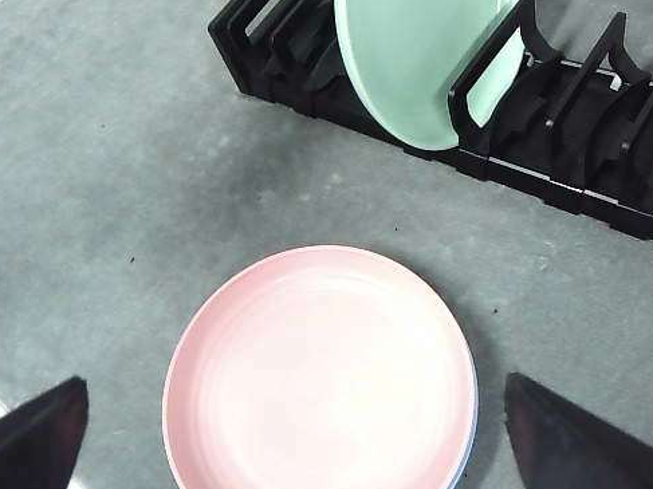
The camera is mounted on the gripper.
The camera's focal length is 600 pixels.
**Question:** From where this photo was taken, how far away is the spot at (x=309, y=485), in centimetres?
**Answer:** 37.2 centimetres

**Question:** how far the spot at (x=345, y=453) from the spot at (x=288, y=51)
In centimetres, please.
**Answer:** 32.7 centimetres

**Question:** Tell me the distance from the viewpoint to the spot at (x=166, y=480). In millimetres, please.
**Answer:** 406 millimetres

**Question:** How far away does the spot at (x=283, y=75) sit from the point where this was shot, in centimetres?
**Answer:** 52.9 centimetres

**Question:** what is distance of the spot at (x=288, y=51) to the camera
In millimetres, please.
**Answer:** 514 millimetres

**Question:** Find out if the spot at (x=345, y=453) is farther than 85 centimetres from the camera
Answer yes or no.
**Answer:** No

